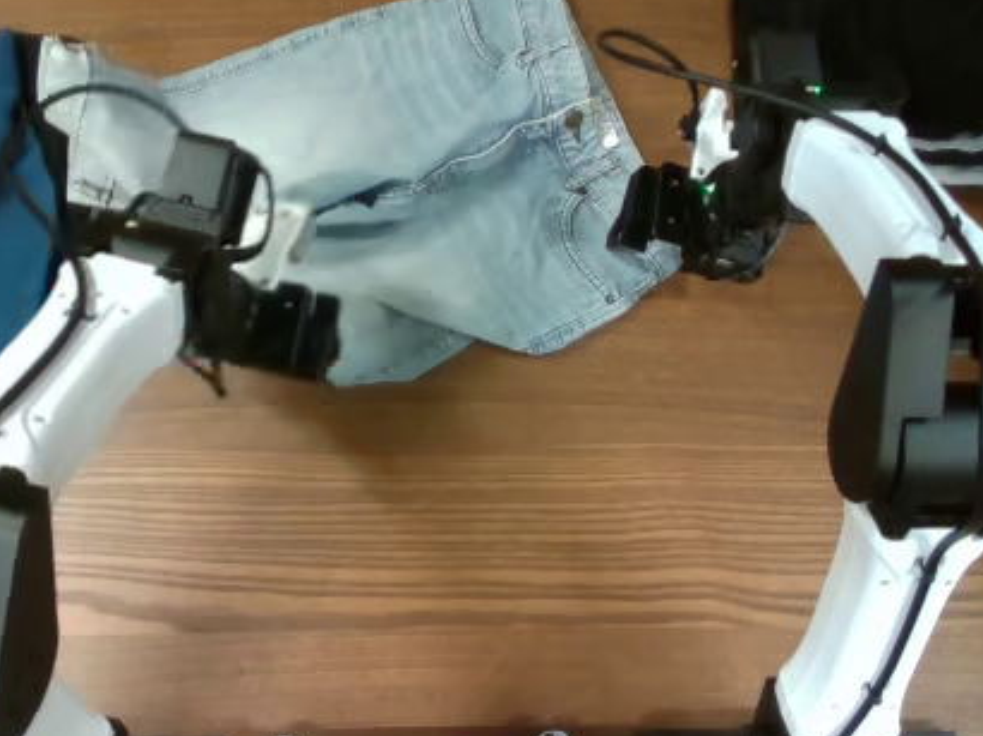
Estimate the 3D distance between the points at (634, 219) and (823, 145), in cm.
22.9
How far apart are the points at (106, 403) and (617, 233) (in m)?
0.53
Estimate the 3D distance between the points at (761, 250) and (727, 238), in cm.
5.7
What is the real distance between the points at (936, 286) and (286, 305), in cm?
42.4
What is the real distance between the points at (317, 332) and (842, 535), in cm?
37.4
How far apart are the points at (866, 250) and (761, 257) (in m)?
0.29
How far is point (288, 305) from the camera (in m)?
0.78
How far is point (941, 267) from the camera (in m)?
0.52
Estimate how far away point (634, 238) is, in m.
0.87
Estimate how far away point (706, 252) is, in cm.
86.0
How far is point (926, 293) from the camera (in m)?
0.51
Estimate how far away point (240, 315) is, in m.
0.74
